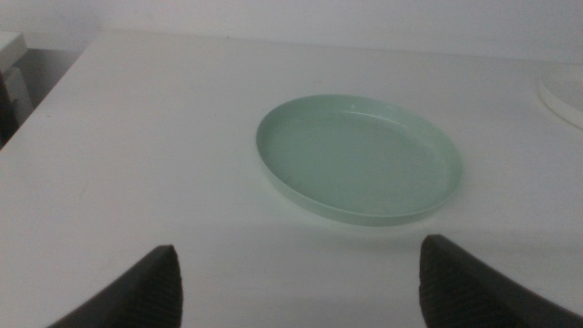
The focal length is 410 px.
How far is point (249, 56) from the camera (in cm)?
55.8
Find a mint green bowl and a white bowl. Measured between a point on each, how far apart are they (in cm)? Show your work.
Mint green bowl: pixel (359, 157), depth ≈ 38.3 cm
White bowl: pixel (564, 98), depth ≈ 53.2 cm
Gap across the image ≈ 29.7 cm
Depth gap = 53.2 - 38.3 = 14.9 cm
Total distance = sqrt(gap across the image^2 + depth gap^2) = sqrt(29.7^2 + 14.9^2) = 33.2 cm
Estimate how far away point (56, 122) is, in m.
0.394
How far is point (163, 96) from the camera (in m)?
0.451
